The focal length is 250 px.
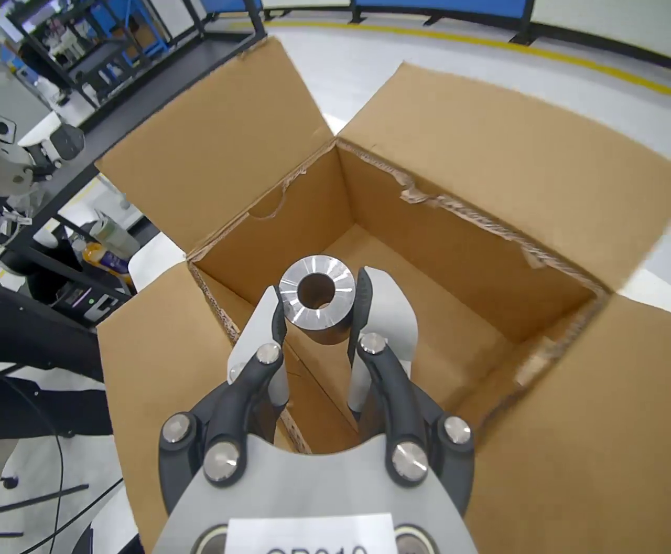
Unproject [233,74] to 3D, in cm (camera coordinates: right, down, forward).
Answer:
(-8.7, -20.4, 23.9)

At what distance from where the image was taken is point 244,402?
0.241 feet

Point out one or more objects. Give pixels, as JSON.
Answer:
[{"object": "cylinder", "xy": [315, 296]}]

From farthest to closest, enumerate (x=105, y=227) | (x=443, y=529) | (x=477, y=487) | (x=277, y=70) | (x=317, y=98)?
(x=317, y=98) > (x=105, y=227) > (x=277, y=70) > (x=477, y=487) > (x=443, y=529)

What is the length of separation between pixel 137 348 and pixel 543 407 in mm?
317

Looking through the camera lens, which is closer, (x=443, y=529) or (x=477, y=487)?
(x=443, y=529)

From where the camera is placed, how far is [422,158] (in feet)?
0.793

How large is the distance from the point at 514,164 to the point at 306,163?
20.6cm

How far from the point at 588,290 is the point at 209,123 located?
0.348m

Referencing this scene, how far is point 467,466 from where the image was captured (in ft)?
0.208

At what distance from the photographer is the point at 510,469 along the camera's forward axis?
0.446ft

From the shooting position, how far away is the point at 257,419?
7.7cm

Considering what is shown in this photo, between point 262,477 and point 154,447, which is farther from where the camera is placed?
point 154,447

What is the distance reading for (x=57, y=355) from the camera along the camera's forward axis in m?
0.582

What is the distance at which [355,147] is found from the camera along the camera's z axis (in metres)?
0.287

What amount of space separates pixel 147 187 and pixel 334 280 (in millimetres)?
241

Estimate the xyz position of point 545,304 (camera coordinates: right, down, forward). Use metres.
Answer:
(0.190, 0.019, 0.205)

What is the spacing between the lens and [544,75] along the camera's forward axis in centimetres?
129.7
